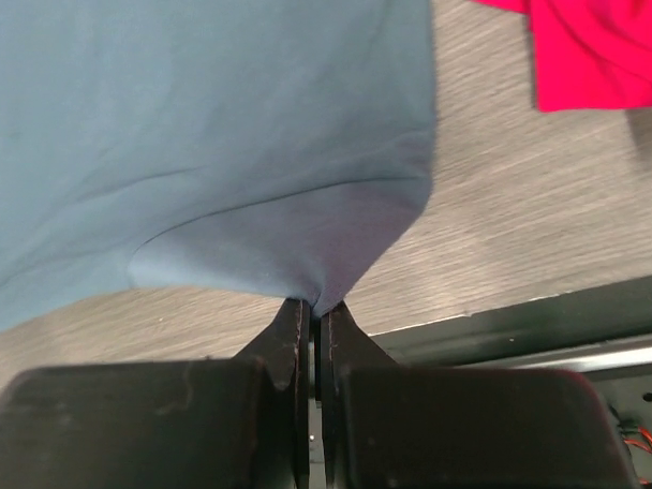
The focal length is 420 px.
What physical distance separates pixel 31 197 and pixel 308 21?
0.287 metres

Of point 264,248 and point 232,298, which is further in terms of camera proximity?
point 232,298

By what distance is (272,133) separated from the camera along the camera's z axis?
0.268m

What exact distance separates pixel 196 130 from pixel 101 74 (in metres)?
0.087

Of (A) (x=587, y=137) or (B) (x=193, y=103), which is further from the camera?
(B) (x=193, y=103)

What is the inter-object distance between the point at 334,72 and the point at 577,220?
0.526 ft

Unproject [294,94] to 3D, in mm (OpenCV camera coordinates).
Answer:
(-19, -91, 255)

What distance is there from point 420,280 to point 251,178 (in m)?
0.132

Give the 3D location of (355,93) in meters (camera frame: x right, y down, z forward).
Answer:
(0.017, -0.087, 0.244)

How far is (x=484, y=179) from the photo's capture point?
24.1cm

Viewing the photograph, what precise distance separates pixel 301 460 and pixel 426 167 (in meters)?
0.209

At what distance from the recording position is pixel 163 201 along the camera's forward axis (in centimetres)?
31.3

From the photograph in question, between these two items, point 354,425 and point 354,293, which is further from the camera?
point 354,293

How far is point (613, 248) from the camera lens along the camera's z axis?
0.228m

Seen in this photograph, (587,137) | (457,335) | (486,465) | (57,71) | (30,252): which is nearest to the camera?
(486,465)

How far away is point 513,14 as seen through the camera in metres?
0.211

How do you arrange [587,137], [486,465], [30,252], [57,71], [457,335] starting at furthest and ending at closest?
[30,252] → [57,71] → [457,335] → [587,137] → [486,465]

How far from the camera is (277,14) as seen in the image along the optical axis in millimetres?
242

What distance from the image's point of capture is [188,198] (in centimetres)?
30.6

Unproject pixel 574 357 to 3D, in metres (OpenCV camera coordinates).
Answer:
(0.152, 0.069, 0.253)

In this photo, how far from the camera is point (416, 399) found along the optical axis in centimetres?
3.2

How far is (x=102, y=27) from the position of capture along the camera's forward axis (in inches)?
11.28

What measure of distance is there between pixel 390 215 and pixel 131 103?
7.92 inches
